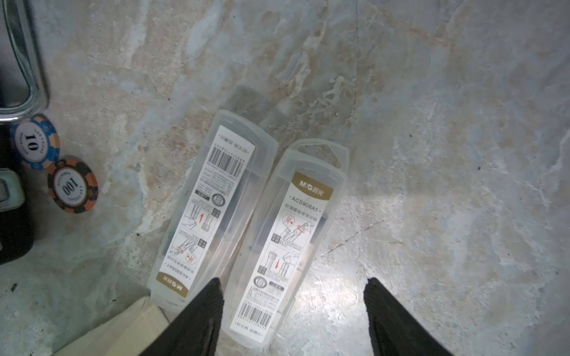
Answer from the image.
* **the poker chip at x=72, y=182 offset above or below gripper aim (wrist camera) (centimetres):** up by 1.5
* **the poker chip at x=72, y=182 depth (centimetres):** 15.4
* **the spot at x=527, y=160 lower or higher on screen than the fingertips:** higher
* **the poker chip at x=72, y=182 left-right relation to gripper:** left
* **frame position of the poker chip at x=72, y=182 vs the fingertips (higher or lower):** higher
